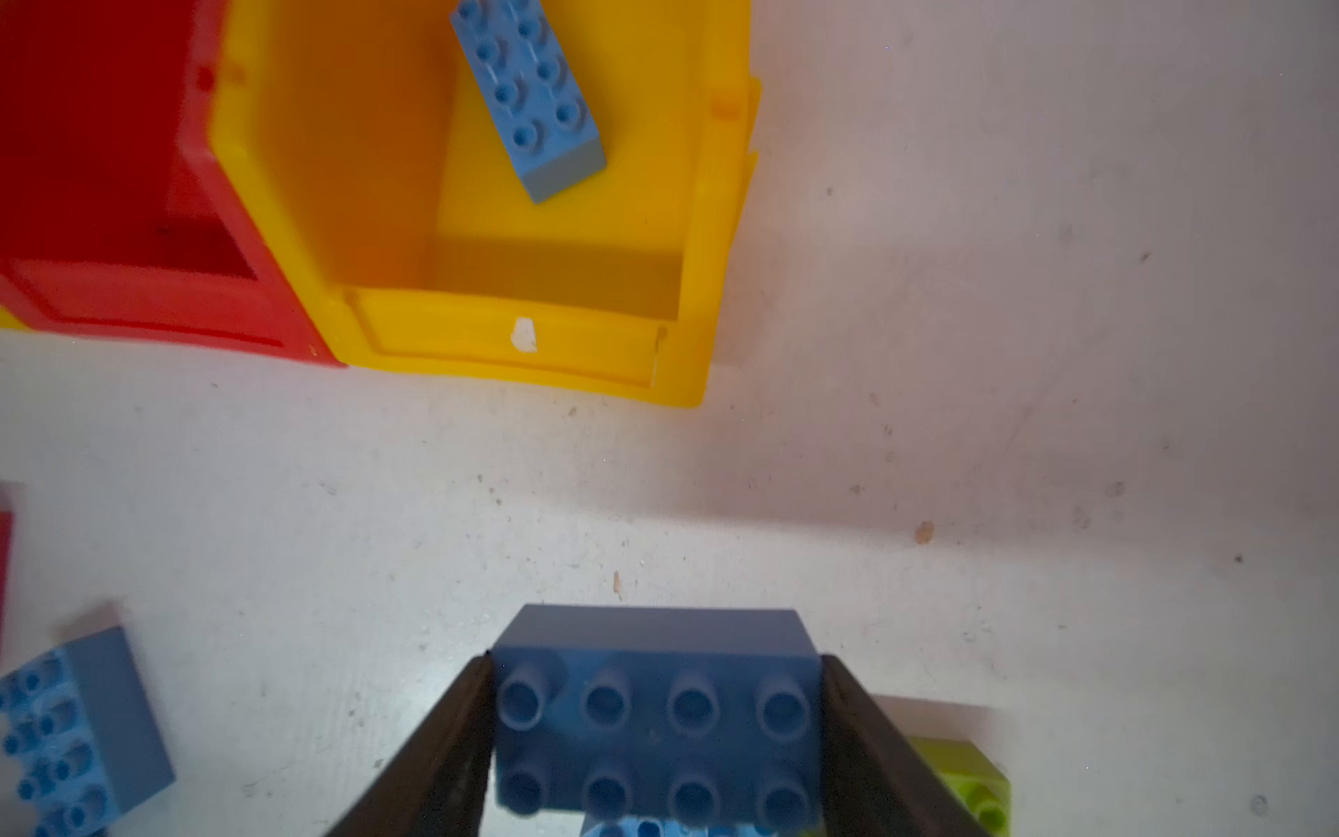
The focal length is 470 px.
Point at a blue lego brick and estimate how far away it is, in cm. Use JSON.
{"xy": [509, 42], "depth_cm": 15.6}
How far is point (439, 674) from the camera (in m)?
0.18
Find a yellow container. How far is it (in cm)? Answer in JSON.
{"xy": [379, 190], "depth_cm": 14.6}
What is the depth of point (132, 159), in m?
0.18
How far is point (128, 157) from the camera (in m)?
0.18
